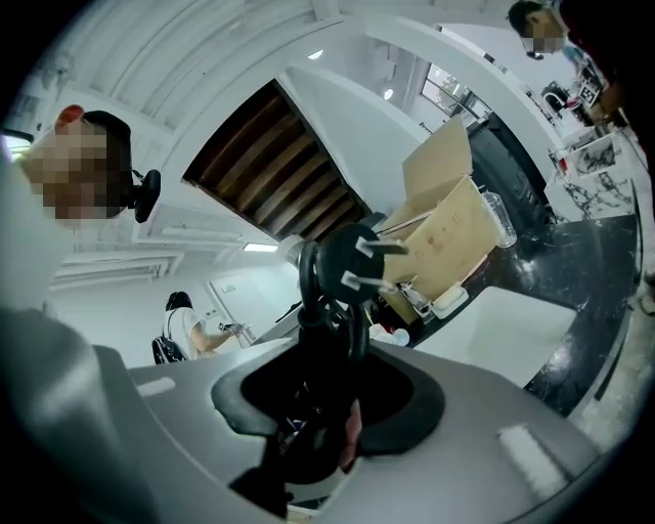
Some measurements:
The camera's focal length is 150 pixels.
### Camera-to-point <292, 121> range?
125 centimetres.

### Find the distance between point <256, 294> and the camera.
295 centimetres.

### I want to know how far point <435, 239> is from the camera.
45 centimetres.

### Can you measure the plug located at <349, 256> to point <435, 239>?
52 centimetres.

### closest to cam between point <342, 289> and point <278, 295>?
Point <342, 289>.

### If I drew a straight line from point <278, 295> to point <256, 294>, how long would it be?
67 centimetres.

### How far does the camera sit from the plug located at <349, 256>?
7 centimetres.

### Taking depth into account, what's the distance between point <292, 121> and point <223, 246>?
221 centimetres.

